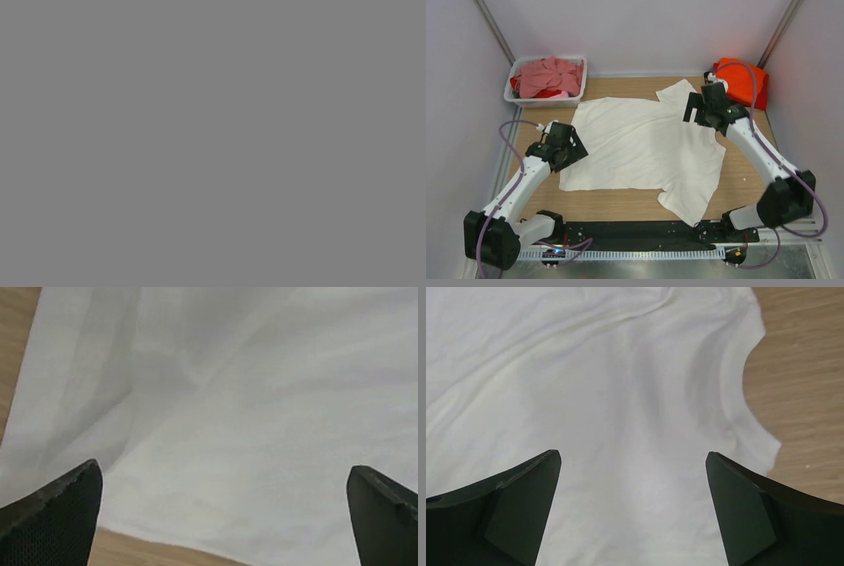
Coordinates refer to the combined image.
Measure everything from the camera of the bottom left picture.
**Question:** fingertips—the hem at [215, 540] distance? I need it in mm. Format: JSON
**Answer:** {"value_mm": 137}

